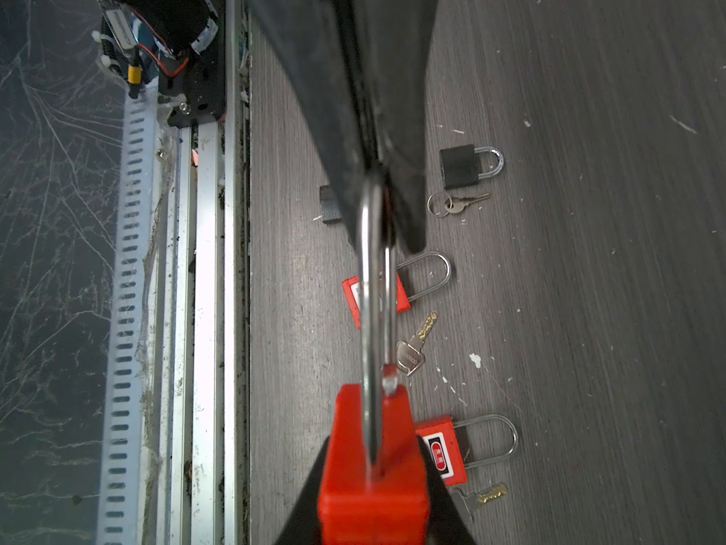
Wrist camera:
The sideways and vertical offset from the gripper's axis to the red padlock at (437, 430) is 2 inches right and 4 inches down.
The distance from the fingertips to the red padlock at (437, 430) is 6 inches.
